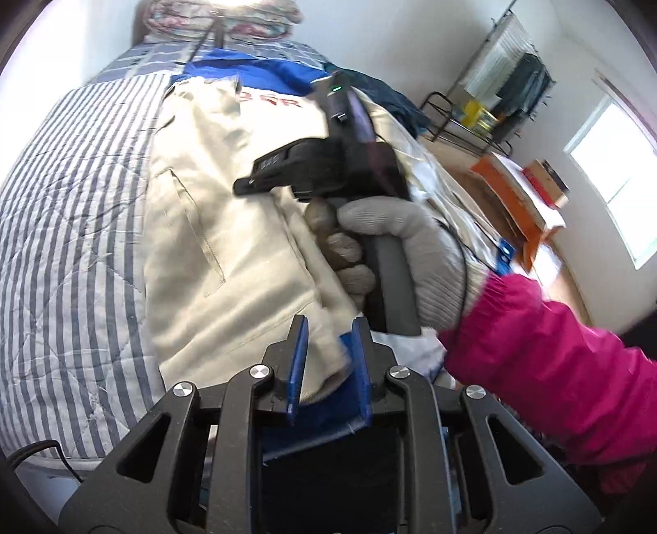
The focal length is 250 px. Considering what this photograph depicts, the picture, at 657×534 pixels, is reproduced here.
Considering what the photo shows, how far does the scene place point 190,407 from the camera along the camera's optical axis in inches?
2.20

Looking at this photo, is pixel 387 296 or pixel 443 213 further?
pixel 443 213

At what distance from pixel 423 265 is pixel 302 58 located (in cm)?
118.2

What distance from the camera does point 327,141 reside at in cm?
13.3

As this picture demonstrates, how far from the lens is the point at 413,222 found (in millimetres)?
143

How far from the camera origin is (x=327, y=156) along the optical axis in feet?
0.432

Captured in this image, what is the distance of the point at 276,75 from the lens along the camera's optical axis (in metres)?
0.482

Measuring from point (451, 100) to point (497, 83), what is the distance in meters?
0.552

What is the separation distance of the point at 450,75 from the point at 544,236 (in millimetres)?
1684

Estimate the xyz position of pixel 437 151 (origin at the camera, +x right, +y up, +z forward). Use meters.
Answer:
(0.793, 0.804, 1.653)

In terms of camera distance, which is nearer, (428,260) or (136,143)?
(428,260)

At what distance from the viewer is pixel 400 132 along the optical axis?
43.6cm

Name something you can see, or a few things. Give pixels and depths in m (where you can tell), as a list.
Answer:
- clothes rack [513, 81]: 1.409 m
- window [615, 173]
- blue-and-white striped quilt [62, 245]
- large beige jacket [213, 230]: 0.179 m
- pink sleeve [553, 362]
- orange-topped table [513, 192]: 1.374 m

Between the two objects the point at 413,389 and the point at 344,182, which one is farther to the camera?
the point at 344,182

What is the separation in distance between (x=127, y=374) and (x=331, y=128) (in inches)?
9.13

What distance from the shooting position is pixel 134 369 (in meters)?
0.137

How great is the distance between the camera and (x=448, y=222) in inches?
15.94

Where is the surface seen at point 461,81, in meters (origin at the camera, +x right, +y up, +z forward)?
(1.064, 1.443, 1.474)
